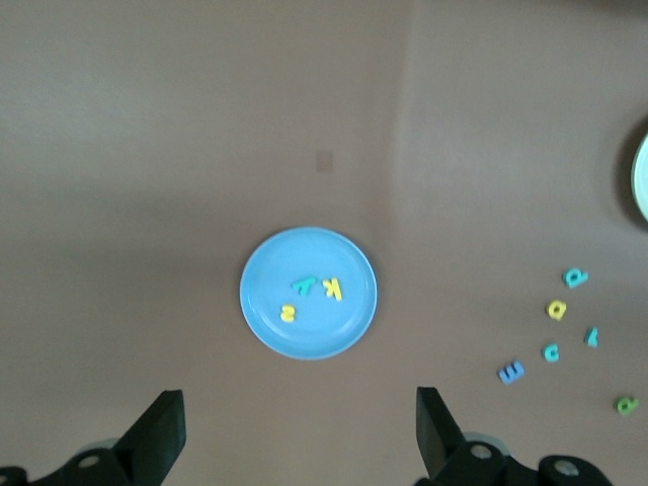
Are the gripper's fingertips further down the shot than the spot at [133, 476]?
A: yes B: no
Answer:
B
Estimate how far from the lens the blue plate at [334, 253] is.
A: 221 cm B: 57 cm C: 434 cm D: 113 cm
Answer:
B
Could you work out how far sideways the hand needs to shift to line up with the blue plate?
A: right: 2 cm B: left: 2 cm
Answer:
A
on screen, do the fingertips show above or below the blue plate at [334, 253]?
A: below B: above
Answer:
A
